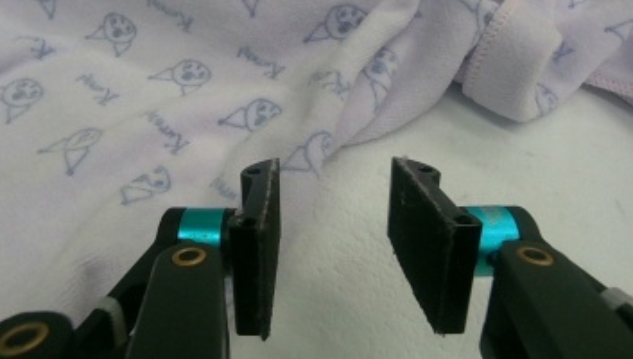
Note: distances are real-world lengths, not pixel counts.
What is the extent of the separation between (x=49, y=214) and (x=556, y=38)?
225 mm

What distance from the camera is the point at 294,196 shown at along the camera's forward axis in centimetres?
15.4

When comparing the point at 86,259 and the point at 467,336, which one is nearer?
the point at 86,259

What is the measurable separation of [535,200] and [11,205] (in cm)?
21.6

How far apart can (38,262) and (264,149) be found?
0.09m

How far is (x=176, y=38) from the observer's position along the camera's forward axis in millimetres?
200

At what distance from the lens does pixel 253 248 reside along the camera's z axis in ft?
0.23

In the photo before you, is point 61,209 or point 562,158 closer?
point 61,209

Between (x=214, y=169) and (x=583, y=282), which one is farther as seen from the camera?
(x=214, y=169)

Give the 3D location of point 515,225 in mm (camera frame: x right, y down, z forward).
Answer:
(40, 9, 81)

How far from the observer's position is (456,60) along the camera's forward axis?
0.594ft

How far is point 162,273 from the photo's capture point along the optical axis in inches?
2.49

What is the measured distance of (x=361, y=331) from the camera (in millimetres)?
135

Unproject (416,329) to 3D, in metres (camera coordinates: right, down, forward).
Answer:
(0.034, 0.052, 0.137)

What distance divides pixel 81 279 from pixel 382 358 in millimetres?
96

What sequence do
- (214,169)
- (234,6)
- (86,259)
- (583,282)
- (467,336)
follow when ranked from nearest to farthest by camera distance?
1. (583,282)
2. (86,259)
3. (467,336)
4. (214,169)
5. (234,6)

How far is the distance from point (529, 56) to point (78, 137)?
7.99 inches

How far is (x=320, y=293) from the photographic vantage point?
5.53 inches

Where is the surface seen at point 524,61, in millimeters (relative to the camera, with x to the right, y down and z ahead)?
(91, -52, 176)

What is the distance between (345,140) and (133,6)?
135 millimetres

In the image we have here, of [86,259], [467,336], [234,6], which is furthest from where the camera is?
[234,6]

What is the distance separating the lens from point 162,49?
201mm

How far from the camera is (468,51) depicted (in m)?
0.18
